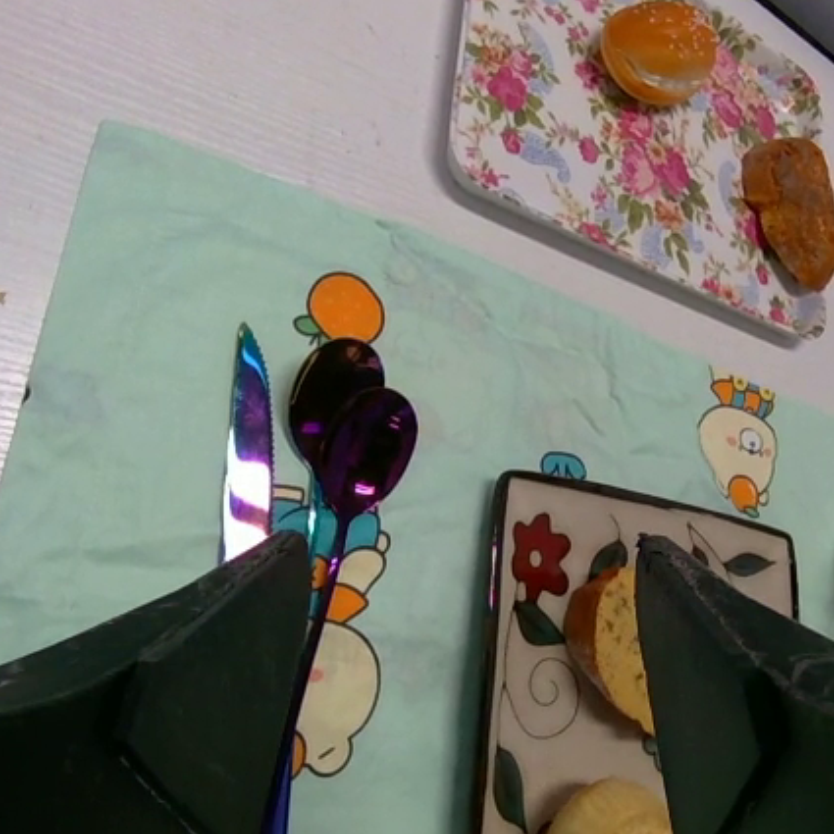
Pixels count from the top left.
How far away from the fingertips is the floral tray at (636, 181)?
~36.5 cm
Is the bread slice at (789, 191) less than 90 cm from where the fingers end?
Yep
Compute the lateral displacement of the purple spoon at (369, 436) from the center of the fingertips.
4.6 cm to the left
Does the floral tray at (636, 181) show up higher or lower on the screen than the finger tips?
Higher
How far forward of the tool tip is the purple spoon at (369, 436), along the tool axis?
~12.1 cm
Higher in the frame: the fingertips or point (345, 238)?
Point (345, 238)
